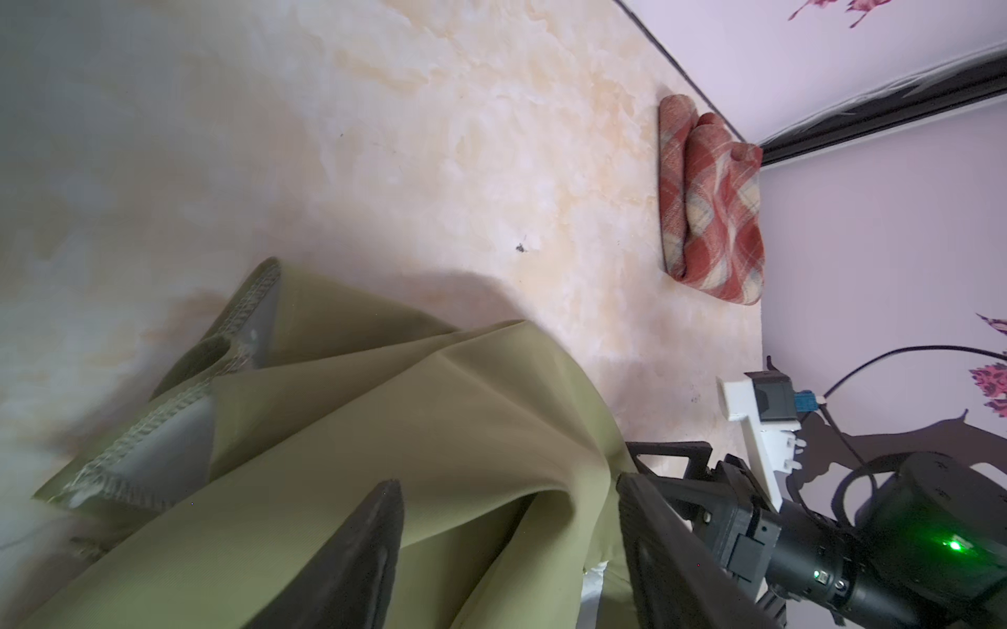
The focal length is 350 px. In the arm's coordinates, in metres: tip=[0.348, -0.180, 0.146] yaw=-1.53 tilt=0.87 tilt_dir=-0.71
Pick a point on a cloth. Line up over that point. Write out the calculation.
Cloth: pixel (711, 237)
Spot straight below the gripper: (358, 426)
Offset right in the image ≈ 0.362 m
Offset up in the image ≈ 0.158 m
Image right, in the arm's axes = (cos(yaw), sin(yaw)) = (cos(-1.53), sin(-1.53)) = (0.041, -0.999)
Image up, in the arm's axes = (-sin(yaw), cos(yaw)) = (0.999, 0.041)
Move = offset right × image right + offset up × image up = 0.362 × (0.041, -0.999) + 0.158 × (0.999, 0.041) = (0.173, -0.355) m
Goal = tip + move = (0.348, -0.180) + (0.173, -0.355) = (0.521, -0.535) m
Length of the move = √(0.173² + (-0.355)²) = 0.395 m
Lined up before moving (within 0.02 m)? 0.395 ≥ 0.02, so no
